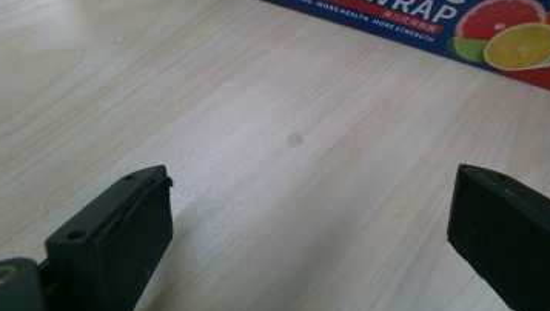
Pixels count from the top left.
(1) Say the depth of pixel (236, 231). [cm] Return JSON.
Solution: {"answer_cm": 11.9}
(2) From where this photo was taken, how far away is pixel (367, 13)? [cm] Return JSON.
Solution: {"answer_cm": 15.8}
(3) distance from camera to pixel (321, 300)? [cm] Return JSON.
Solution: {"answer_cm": 11.4}
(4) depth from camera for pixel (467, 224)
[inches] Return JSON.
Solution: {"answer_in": 3.4}
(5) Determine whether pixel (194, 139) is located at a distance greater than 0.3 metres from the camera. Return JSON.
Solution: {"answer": false}
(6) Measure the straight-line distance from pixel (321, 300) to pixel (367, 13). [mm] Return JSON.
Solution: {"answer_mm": 128}
